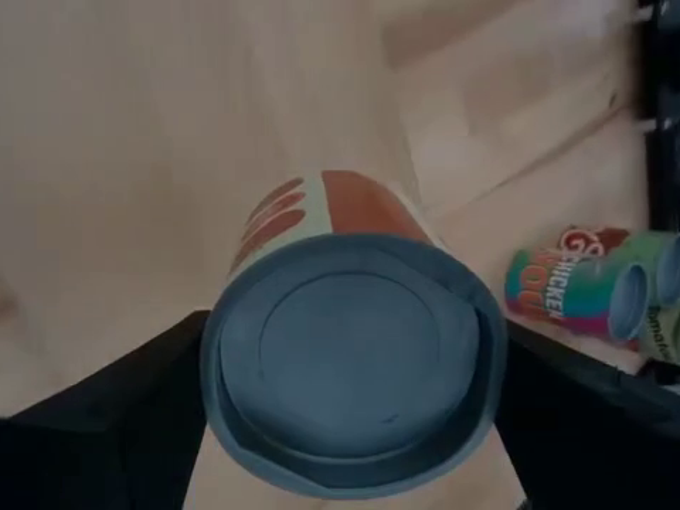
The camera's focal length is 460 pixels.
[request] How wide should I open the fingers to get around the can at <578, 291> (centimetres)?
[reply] 6.0 cm
